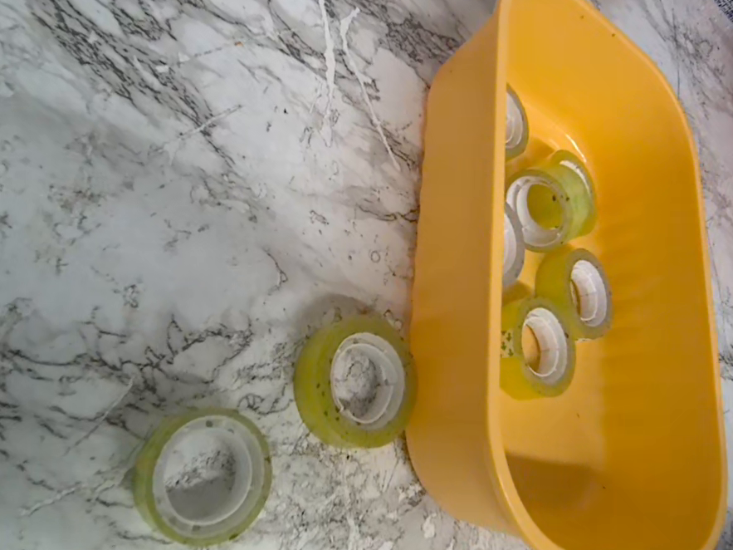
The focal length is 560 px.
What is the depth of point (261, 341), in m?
0.21
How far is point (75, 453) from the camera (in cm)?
16.6
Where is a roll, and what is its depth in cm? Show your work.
Pixel: (354, 365)
Edges: (295, 393), (414, 373)
Apparent size = sqrt((414 - 295)**2 + (393 - 373)**2) = 121 px
Real size ~ 4.8 cm
Depth = focal length * real size / apparent size = 560 * 4.8 / 121 = 22.2 cm
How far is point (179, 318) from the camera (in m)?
0.19
